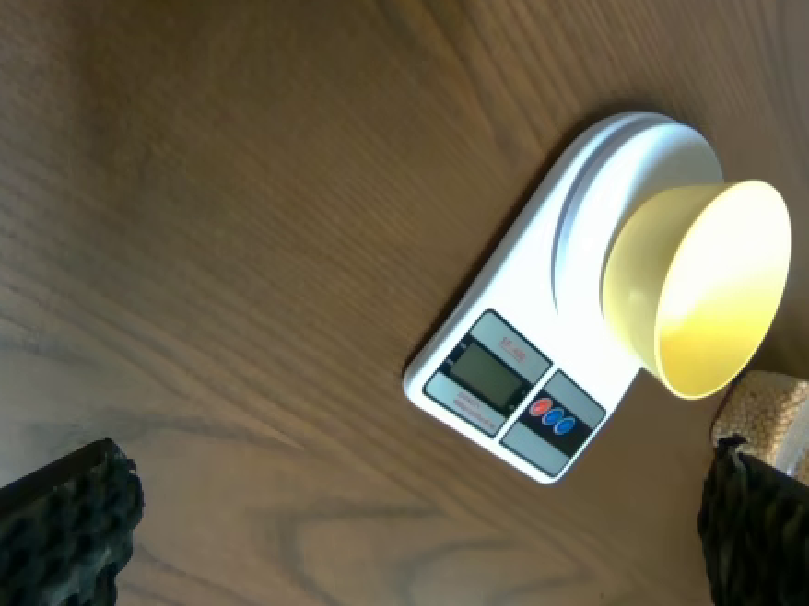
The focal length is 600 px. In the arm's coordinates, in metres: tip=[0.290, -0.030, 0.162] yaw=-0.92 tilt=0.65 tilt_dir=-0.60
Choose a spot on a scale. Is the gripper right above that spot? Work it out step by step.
Scale: at (522, 372)
Where the gripper would land: (162, 262)
Offset right in the image: about 0.176 m
Offset up in the image: about -0.081 m
Image right, in the arm's axes = (cos(yaw), sin(yaw)) = (cos(-0.92), sin(-0.92)) = (0.606, -0.796)
Image up, in the arm's axes = (-sin(yaw), cos(yaw)) = (0.796, 0.606)
Move = offset right * image right + offset up * image up = 0.176 * (0.606, -0.796) + (-0.081) * (0.796, 0.606) = (0.042, -0.189) m
Goal = tip + move = (0.290, -0.030) + (0.042, -0.189) = (0.332, -0.219) m
Distance to move = sqrt(0.042^2 + (-0.189)^2) = 0.194 m
Lined up (within 0.02 m)? 0.194 >= 0.02, so no
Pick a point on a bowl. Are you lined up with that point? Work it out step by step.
Bowl: at (710, 282)
Where the gripper would land: (162, 262)
Offset right in the image: about 0.295 m
Offset up in the image: about -0.039 m
Image right, in the arm's axes = (cos(yaw), sin(yaw)) = (cos(-0.92), sin(-0.92)) = (0.606, -0.796)
Image up, in the arm's axes = (-sin(yaw), cos(yaw)) = (0.796, 0.606)
Move = offset right * image right + offset up * image up = 0.295 * (0.606, -0.796) + (-0.039) * (0.796, 0.606) = (0.148, -0.258) m
Goal = tip + move = (0.290, -0.030) + (0.148, -0.258) = (0.438, -0.288) m
Distance to move = sqrt(0.148^2 + (-0.258)^2) = 0.297 m
Lined up (within 0.02 m)? 0.297 >= 0.02, so no
